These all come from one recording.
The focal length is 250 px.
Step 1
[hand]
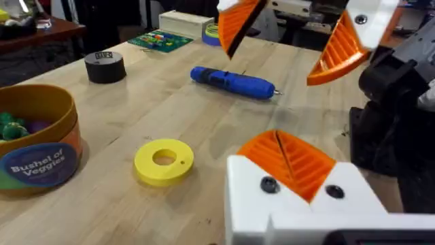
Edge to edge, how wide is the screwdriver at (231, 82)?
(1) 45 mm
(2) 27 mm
1
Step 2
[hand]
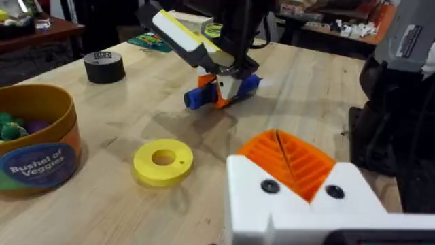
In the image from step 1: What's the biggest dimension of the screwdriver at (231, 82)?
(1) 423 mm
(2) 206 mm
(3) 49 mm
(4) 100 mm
2
